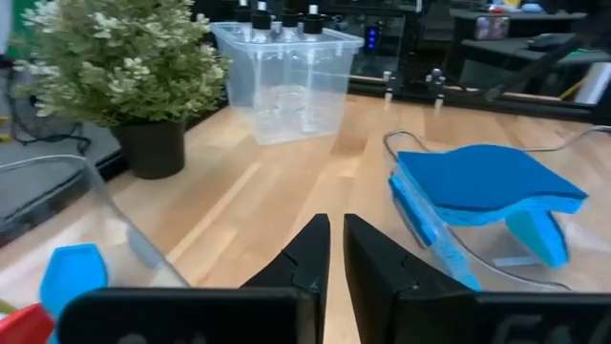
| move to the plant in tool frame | Left by 180 mm; up by 52 mm; forward by 201 mm. |
